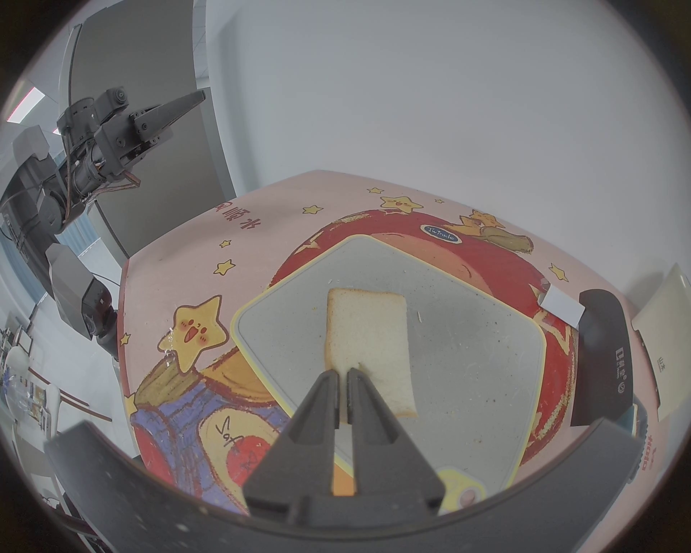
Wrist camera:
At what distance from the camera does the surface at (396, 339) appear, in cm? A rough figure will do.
10 cm.

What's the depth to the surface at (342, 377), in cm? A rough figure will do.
9 cm.

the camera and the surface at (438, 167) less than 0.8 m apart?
Yes.

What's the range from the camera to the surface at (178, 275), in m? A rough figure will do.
0.21 m.

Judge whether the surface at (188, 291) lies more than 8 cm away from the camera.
Yes.

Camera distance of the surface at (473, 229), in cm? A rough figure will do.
28 cm.

